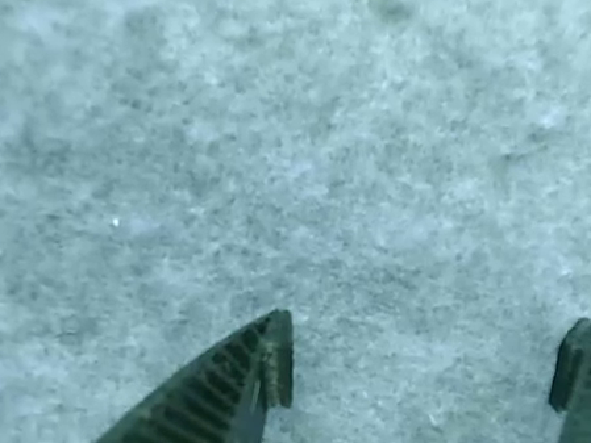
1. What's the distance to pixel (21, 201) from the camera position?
12.6 cm
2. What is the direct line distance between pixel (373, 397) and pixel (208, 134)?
6.6 cm
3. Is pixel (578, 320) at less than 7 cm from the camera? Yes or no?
no
